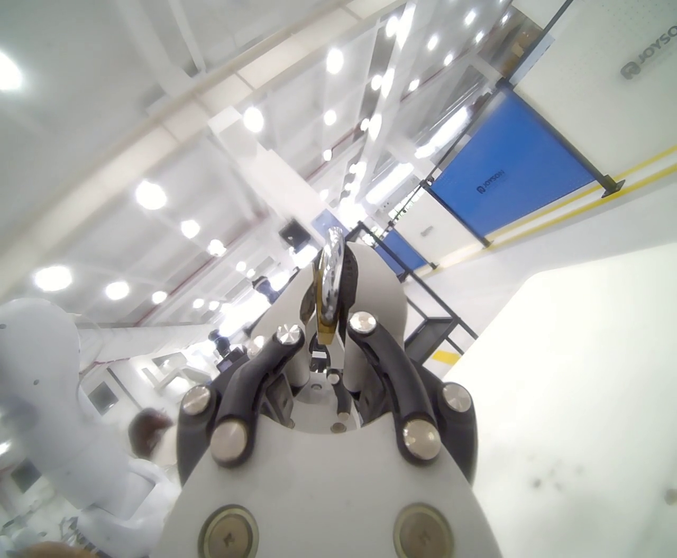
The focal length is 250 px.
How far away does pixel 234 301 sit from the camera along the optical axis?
6161mm

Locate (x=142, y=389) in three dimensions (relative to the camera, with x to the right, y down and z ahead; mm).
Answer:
(-3771, 2363, 4862)

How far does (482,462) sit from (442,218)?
352.3 cm

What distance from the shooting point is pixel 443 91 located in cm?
494.5

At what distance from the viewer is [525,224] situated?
2.752 m

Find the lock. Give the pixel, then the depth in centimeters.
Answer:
(331, 286), 14.3 centimeters

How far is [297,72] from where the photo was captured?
9.201ft

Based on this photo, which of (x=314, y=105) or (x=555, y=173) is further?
(x=314, y=105)

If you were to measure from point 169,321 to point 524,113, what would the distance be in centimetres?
673.8

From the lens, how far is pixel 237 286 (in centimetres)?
615.6

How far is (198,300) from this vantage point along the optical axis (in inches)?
225.78

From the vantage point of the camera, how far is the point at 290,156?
13.841 ft

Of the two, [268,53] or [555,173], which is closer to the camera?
[555,173]

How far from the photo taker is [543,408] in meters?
0.320

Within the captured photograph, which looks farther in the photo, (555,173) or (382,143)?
(382,143)

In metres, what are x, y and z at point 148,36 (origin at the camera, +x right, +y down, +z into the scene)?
(-1.611, -2.047, 2.030)

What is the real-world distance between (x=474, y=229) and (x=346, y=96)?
2867 mm

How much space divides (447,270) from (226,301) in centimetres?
497.5
